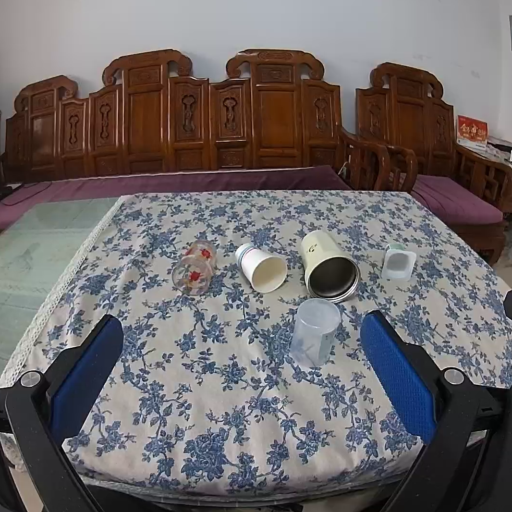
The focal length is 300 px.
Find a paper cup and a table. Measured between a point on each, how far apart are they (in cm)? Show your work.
Paper cup: at (261, 266), depth: about 48.5 cm
Table: at (243, 457), depth: about 25.4 cm
Offset across the image: about 19.2 cm
Depth offset = 48.5 - 25.4 = 23.1 cm
Straight-line distance = sqrt(offset across the image^2 + depth offset^2) = sqrt(19.2^2 + 23.1^2) = 30.0 cm
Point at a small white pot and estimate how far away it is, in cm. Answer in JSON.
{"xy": [397, 261], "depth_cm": 51.3}
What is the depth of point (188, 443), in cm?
26.8
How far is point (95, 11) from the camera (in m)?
1.21
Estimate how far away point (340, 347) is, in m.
0.39
